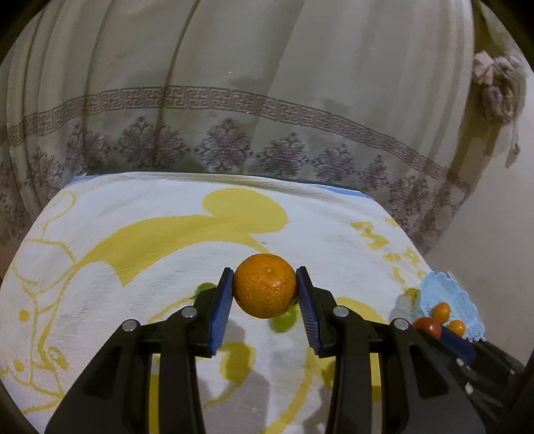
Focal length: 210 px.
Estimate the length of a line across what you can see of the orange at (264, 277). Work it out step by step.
Actual span ~ 3.8 cm
Edges: (264, 253), (264, 318)
Apparent span = 318 - 253 = 65 px
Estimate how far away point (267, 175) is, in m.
0.53
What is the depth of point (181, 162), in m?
0.43
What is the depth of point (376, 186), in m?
0.62
